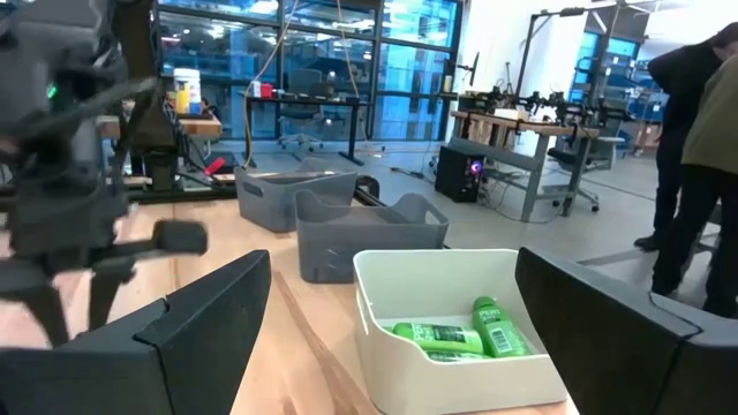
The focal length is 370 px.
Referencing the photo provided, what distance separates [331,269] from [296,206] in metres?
0.106

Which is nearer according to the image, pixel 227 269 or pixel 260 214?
pixel 227 269

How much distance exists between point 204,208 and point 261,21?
3.482 metres

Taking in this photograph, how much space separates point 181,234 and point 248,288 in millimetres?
248

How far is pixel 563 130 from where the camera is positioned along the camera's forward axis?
253.6cm

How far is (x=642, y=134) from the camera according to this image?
4.469 meters

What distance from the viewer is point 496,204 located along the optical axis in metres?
3.311

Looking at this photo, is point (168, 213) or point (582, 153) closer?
point (168, 213)

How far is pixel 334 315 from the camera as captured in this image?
0.406 metres

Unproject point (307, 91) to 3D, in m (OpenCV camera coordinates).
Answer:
(-0.586, -1.130, 3.646)

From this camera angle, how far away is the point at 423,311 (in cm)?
40.9

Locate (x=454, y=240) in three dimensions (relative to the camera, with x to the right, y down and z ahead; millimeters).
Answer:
(576, 214, 2481)

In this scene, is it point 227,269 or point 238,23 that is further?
point 238,23

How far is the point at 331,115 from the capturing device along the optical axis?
160.65 inches

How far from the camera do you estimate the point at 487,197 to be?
338.1cm

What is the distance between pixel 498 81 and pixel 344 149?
188.9 cm

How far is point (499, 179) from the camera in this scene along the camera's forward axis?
3280 millimetres

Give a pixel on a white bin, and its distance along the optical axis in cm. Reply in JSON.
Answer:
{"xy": [381, 334], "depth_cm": 27.0}
